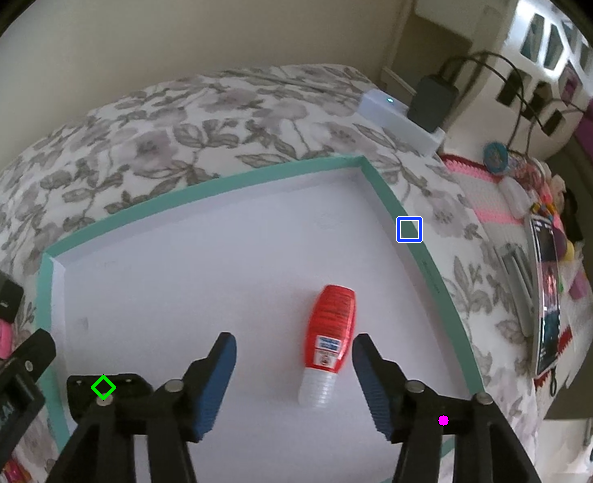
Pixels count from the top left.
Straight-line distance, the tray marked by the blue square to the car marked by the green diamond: 9.2 inches.
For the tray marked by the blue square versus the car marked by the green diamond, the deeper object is the tray.
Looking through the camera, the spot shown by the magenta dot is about 2.0 inches away.
